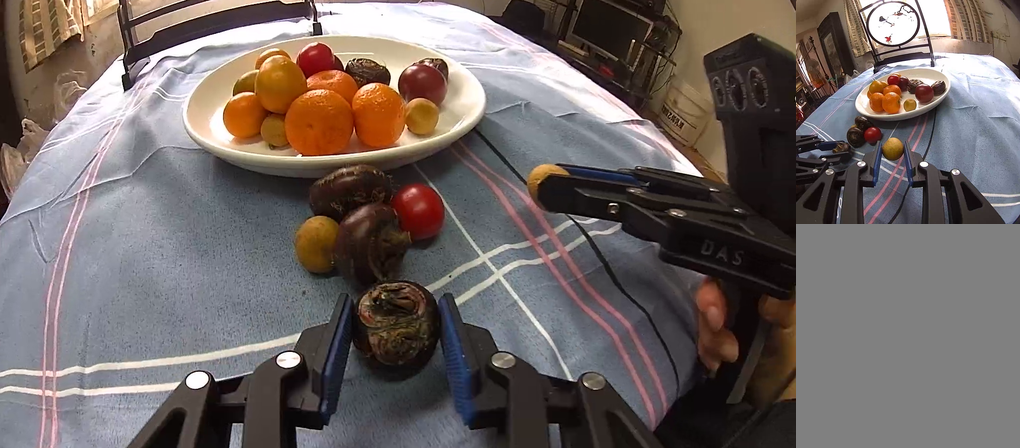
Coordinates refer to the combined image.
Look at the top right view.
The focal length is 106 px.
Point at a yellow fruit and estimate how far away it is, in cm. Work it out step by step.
Pixel: (892, 148)
Endpoints: (885, 158), (901, 141)
Size in the image = √((901 - 885)² + (158 - 141)²) = 23 px
Actual size ≈ 2.7 cm
Distance from the camera = focal length × actual size / size in the image = 106 × 2.7 / 23 = 12.4 cm
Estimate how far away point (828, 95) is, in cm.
248.0
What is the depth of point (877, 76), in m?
0.47
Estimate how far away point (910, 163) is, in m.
0.08
